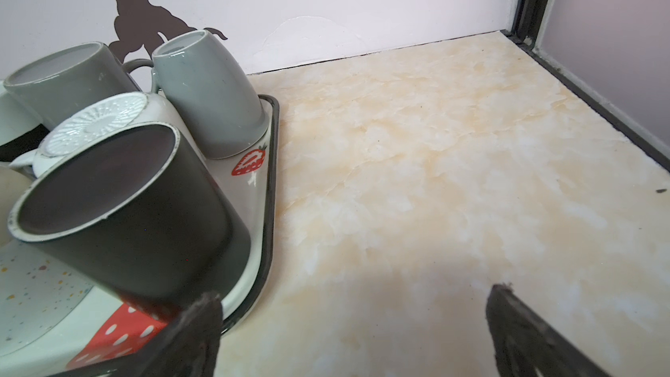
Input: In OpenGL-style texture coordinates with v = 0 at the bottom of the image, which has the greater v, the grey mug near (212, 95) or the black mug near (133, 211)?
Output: The grey mug.
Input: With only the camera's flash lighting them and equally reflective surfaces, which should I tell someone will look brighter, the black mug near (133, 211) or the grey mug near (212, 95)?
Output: The black mug.
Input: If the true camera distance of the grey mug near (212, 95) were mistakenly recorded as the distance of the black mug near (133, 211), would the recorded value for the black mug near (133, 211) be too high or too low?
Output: Too high.
